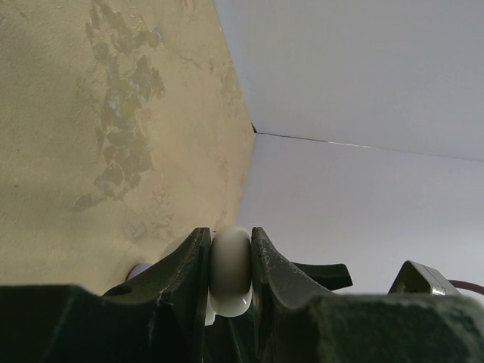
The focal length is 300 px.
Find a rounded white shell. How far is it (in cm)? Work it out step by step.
Location: (231, 276)
Endpoints: (231, 226), (231, 316)
Apparent size = 316 - 226 = 90 px
Physical size ~ 3.8 cm
Distance = focal length * physical size / apparent size = 300 * 3.8 / 90 = 12.7 cm
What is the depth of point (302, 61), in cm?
55.7
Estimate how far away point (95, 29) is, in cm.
22.7
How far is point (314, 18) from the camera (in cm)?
45.5
